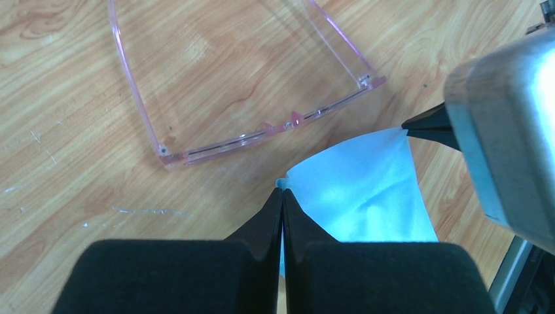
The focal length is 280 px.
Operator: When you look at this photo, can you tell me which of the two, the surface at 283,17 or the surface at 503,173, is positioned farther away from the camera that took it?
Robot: the surface at 283,17
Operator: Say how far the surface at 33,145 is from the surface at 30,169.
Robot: approx. 1.3 cm
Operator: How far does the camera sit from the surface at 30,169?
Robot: approx. 15.1 cm
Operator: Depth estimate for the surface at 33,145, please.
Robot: approx. 15.3 cm
